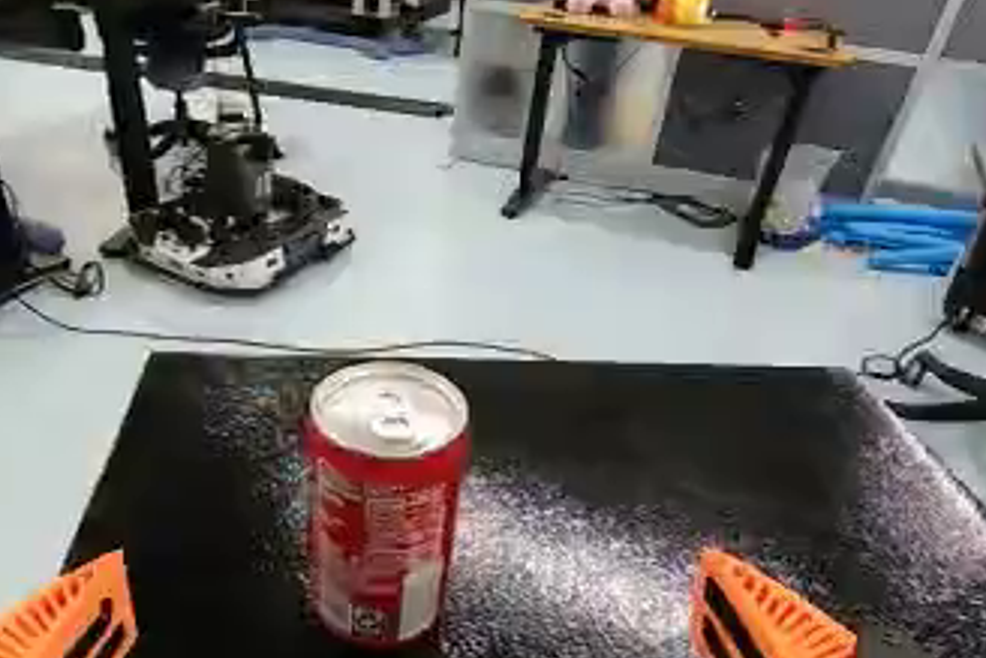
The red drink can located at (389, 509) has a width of 0.06 m.
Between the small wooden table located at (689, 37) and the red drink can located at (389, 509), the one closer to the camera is the red drink can.
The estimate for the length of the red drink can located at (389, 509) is 0.12 m.
